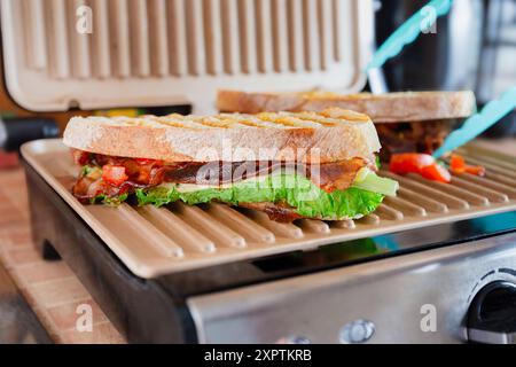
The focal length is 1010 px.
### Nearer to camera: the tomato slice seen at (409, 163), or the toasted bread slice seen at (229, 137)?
the toasted bread slice

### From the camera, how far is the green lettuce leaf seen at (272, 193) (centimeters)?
I'd say 46.7cm.

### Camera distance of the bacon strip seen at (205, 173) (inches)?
Somewhere near 19.0in.

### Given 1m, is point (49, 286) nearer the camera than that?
Yep.

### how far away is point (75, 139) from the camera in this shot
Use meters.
Approximately 0.511m.

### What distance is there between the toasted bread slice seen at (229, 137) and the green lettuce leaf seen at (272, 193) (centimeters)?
About 3.3cm apart.

